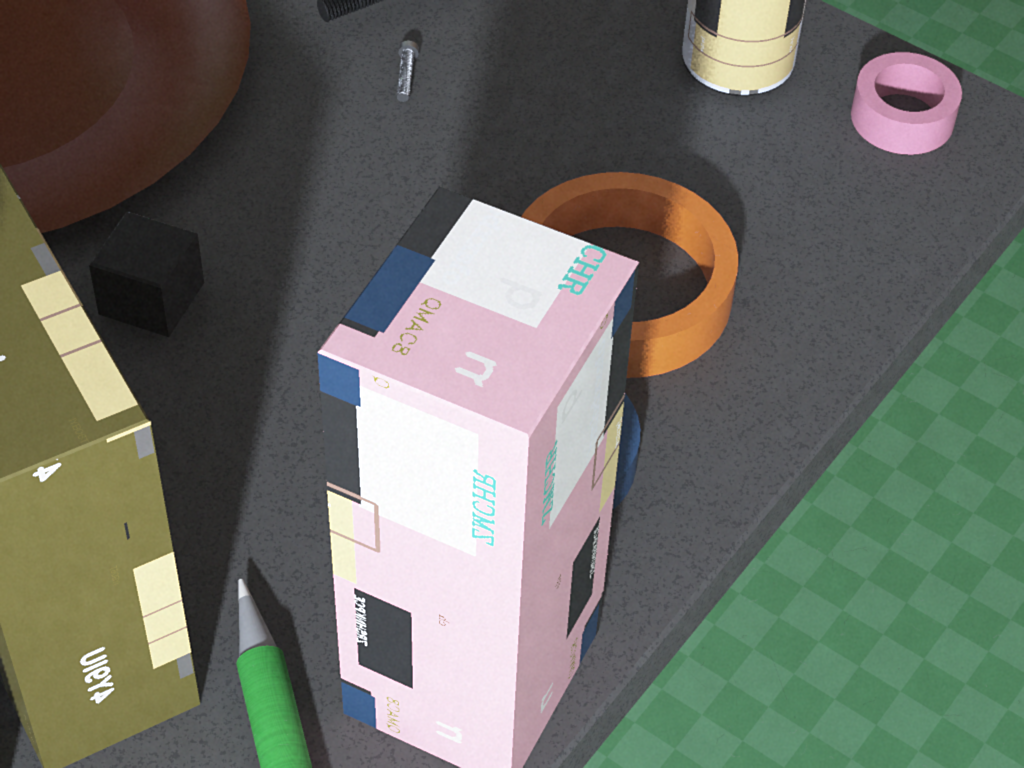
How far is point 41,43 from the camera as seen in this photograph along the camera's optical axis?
38.37 inches

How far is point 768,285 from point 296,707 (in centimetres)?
28.7

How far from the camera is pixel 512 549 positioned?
0.627 m

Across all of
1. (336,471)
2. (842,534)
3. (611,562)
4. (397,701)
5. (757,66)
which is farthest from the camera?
(842,534)

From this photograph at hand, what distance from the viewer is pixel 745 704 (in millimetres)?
1831

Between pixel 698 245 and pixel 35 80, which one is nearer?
pixel 698 245

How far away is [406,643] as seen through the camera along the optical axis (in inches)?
27.52

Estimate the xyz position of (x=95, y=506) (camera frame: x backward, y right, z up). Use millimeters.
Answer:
(-645, -129, -38)

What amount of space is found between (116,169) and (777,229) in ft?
0.954

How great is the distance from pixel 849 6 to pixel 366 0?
1.530m

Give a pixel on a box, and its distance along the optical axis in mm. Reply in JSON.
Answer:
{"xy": [473, 476], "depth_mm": 608}

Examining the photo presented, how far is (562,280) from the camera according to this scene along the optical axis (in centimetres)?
61.8

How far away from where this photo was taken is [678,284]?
2.938 feet

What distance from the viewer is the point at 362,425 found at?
2.021 ft

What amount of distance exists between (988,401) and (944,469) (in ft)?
0.330

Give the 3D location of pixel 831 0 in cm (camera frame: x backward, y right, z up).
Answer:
(-242.5, 37.1, 44.6)

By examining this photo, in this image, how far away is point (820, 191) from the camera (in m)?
0.933

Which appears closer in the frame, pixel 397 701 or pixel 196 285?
pixel 397 701
